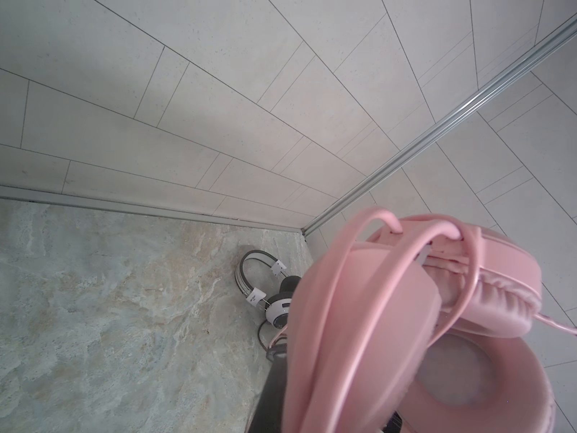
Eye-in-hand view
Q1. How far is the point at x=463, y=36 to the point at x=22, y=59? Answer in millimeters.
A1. I get 762 millimetres.

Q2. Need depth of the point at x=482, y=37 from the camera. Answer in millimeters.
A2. The point at x=482, y=37 sits about 560 millimetres away.

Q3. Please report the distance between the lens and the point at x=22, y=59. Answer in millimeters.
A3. Maybe 310 millimetres.

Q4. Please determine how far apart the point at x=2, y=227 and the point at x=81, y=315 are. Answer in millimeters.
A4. Close to 174 millimetres.

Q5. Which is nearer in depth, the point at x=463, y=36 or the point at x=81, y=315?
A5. The point at x=81, y=315.

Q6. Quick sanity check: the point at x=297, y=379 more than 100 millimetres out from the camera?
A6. nope

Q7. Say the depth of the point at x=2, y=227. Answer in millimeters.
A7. I'd say 374 millimetres.

